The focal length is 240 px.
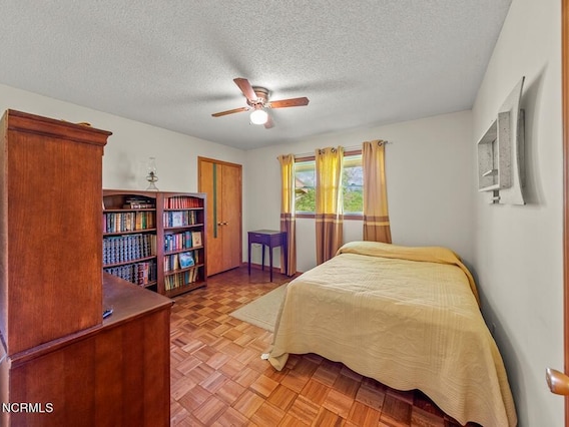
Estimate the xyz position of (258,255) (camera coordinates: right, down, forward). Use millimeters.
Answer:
(-492, 787, 4459)

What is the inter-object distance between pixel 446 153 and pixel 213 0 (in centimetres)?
289

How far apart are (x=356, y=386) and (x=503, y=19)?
248 cm

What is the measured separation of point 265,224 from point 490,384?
3574mm

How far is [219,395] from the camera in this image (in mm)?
1540

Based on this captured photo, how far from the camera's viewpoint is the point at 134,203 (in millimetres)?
2820

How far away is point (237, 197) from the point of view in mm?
4504

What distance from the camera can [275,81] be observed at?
2.05m

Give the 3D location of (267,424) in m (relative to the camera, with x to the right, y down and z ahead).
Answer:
(-0.10, 1.20, 1.34)

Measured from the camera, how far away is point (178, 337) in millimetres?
2182

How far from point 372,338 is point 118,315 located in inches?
57.2

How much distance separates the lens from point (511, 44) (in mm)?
1353

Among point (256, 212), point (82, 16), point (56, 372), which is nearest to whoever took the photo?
point (56, 372)

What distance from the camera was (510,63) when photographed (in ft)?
4.52

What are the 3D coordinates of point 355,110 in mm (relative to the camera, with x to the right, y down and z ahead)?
(808, -1183, 2723)

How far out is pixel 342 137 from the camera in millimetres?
3561

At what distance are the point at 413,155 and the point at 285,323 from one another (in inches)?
104

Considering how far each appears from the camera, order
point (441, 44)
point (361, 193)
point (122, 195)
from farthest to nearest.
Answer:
point (361, 193)
point (122, 195)
point (441, 44)

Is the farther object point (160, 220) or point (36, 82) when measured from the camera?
point (160, 220)

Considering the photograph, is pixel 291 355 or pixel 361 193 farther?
pixel 361 193

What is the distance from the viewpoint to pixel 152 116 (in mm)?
2844

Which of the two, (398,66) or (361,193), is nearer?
(398,66)

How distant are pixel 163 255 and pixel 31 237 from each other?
7.88ft
